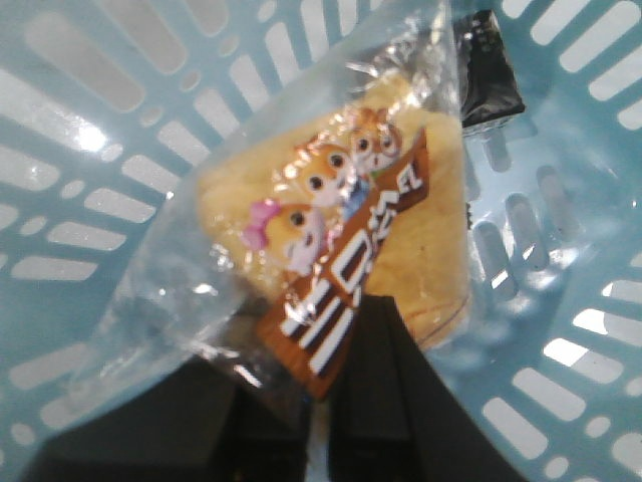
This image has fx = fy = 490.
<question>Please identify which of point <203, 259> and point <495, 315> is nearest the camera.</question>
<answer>Point <203, 259>.</answer>
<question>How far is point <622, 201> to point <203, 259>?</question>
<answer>0.236 m.</answer>
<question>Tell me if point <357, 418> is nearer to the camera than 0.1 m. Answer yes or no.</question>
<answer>Yes.</answer>
